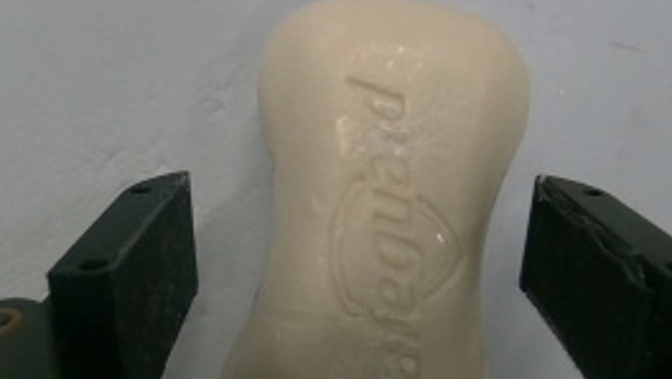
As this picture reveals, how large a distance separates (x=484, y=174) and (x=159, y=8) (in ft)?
0.264

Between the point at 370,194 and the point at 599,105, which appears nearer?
the point at 370,194

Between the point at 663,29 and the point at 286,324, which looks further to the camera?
the point at 663,29

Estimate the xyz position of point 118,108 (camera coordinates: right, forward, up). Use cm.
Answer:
(-4.8, 12.2, 1.8)

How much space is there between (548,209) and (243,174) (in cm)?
6.3

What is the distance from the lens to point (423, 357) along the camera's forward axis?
3.51 inches

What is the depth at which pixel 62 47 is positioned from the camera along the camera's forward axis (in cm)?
12.2

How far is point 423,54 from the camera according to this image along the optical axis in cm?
9.6

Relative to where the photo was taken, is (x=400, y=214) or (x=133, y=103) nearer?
(x=400, y=214)

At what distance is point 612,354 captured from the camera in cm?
7.8

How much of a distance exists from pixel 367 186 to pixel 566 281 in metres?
0.036

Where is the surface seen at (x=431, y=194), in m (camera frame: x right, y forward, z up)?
(0.016, 0.092, -0.001)

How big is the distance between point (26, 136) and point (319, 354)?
8.2 centimetres

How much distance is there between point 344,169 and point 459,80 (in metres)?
0.025

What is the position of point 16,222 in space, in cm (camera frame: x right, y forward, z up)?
(-6.9, 11.8, -0.7)

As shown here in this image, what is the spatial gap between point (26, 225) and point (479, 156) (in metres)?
0.095

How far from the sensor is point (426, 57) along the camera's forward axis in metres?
0.096

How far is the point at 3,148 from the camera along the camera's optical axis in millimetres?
119

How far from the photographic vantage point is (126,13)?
0.407 ft

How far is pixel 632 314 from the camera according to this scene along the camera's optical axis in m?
0.073

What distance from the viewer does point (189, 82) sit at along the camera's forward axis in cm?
12.3
